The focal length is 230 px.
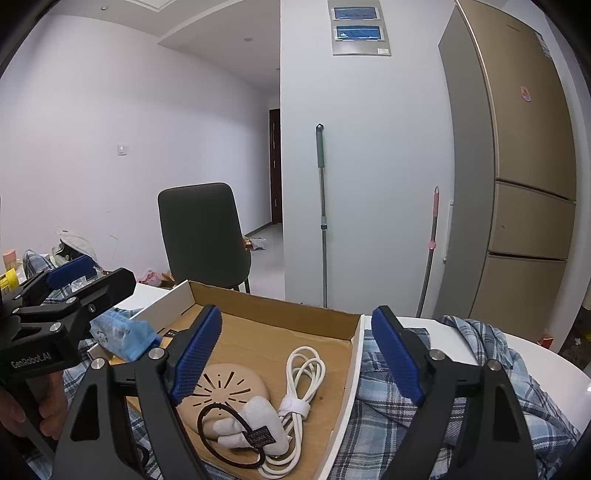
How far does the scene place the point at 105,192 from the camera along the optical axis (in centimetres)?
123.0

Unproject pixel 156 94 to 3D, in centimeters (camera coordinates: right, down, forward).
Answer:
(-126.3, -139.8, 144.1)

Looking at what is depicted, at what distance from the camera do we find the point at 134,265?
157.7cm

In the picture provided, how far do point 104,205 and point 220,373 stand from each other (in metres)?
1.773

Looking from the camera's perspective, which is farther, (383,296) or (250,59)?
(250,59)

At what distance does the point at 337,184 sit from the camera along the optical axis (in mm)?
1152

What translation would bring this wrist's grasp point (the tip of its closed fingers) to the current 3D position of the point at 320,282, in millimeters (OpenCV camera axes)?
(154, 176, 1218)

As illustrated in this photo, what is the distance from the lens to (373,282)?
4.079ft

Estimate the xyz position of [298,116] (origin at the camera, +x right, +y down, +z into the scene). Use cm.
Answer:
(2.0, -71.4, 110.0)

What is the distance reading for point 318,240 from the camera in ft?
4.181

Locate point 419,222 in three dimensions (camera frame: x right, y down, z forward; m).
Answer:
(0.659, -0.126, 1.066)

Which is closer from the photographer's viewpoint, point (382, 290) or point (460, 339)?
point (460, 339)

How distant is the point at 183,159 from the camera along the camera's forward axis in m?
2.004

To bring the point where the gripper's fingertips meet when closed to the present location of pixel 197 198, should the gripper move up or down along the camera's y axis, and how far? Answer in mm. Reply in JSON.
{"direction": "up", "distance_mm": 237}

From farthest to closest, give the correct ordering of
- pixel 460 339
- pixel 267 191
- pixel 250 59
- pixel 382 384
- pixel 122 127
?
1. pixel 267 191
2. pixel 250 59
3. pixel 122 127
4. pixel 460 339
5. pixel 382 384

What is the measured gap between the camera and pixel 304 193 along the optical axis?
1223 millimetres

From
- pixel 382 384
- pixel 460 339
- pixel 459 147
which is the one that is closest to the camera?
pixel 382 384

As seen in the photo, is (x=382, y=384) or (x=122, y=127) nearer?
(x=382, y=384)

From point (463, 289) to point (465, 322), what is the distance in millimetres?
753

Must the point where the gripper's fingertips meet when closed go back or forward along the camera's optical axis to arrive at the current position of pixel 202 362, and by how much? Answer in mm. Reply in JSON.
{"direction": "back", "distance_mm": 44}

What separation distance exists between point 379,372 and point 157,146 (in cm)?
222.9

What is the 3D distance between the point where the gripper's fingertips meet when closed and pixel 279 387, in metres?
0.106

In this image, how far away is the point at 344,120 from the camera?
3.398ft

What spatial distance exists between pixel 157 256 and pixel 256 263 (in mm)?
1079

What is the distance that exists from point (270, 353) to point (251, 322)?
0.196 feet

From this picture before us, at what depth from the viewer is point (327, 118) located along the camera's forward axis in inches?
41.68

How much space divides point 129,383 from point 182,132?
246.9 cm
